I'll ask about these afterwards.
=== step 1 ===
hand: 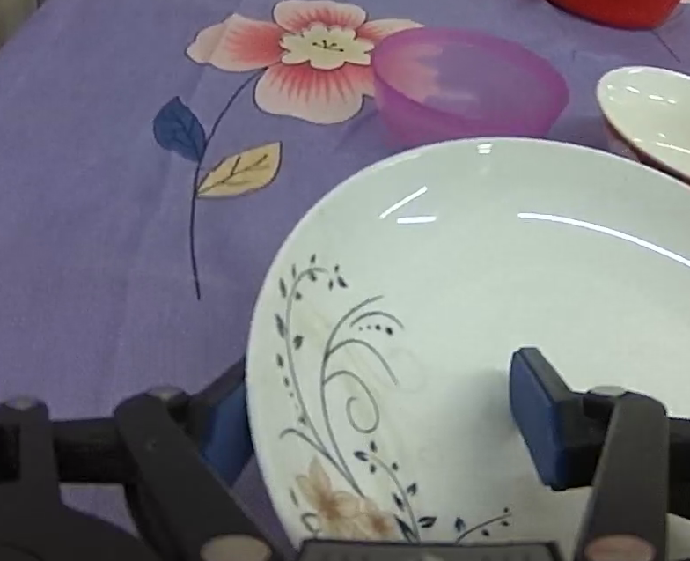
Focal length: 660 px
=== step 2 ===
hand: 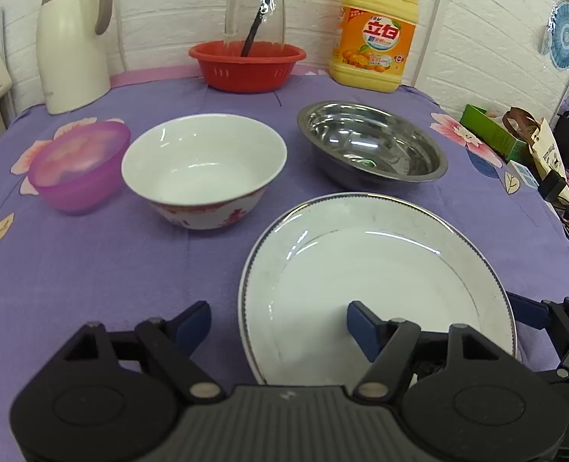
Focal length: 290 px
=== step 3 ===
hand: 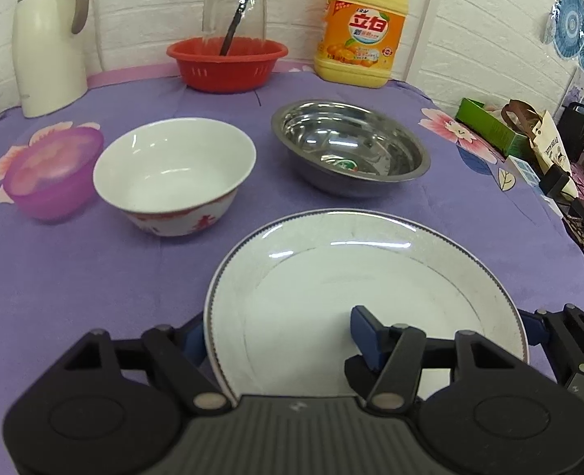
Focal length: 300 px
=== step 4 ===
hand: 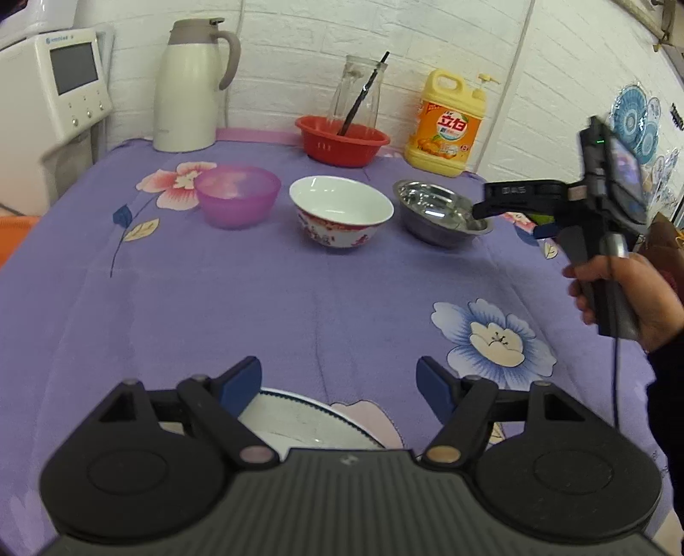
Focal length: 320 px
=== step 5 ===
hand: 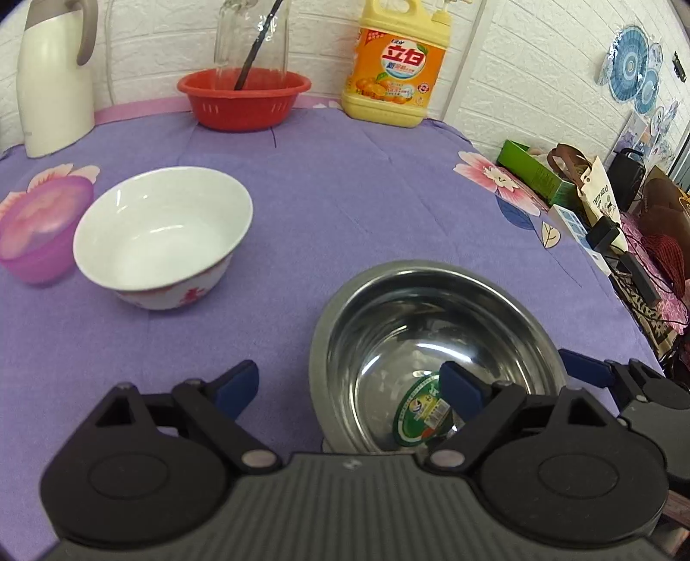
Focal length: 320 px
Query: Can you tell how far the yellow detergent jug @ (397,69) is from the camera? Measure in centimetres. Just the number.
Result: 41
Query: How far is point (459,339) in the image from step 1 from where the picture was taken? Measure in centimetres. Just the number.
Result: 18
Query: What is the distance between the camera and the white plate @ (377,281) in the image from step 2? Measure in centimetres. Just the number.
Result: 18
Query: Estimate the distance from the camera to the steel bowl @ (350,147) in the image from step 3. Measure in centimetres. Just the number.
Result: 29
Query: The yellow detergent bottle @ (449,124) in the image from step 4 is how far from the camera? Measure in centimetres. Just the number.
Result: 60
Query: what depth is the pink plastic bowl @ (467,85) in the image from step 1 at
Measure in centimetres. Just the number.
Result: 35
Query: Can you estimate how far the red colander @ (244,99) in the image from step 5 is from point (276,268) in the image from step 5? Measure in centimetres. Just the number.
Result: 24
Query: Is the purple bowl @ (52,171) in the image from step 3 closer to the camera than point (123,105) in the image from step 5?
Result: Yes
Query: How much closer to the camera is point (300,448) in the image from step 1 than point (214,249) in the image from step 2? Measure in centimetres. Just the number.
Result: 6
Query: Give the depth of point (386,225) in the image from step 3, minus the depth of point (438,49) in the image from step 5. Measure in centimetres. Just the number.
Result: -20
